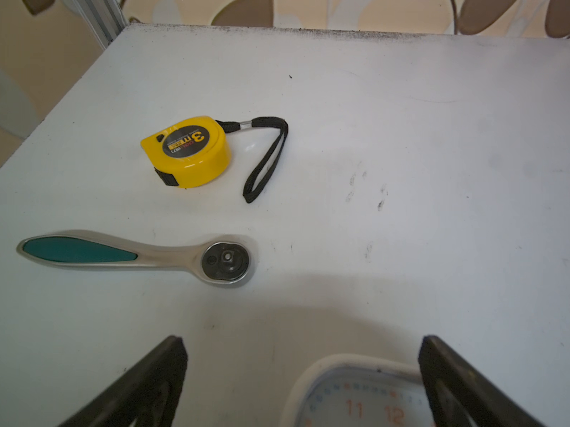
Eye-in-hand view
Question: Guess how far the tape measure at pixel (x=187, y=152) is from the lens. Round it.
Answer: 18 cm

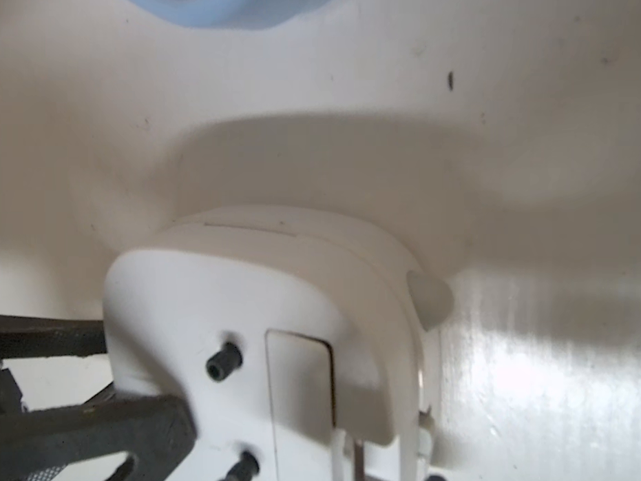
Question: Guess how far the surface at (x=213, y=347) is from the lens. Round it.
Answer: 11 cm

